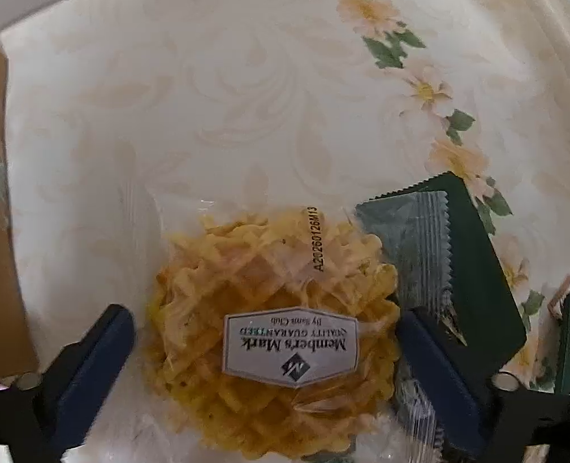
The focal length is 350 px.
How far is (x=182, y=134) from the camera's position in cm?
15.1

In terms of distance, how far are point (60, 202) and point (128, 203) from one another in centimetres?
3.5

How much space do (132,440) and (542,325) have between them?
0.699 ft

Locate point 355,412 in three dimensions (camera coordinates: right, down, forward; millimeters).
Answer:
(26, 64, 109)

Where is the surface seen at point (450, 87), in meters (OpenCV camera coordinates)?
(0.096, -0.080, 0.171)

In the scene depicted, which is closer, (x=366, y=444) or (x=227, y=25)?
(x=366, y=444)

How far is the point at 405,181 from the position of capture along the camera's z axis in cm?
15.6

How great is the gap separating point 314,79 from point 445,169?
79mm

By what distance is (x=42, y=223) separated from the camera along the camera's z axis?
13.3 centimetres

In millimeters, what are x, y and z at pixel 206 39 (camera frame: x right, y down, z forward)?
(-41, -101, 161)

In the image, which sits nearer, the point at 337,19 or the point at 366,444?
the point at 366,444

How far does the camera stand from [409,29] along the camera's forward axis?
0.176 m

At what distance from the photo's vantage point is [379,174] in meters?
0.155

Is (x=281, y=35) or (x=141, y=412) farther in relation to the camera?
(x=281, y=35)

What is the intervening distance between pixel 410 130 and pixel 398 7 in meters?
0.093

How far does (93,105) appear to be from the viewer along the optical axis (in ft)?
0.484

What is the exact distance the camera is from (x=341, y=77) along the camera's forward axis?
0.164m

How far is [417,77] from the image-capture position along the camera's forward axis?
169mm

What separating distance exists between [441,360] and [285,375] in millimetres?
47

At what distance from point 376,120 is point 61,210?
155 millimetres

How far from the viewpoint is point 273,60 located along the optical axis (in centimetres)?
16.2
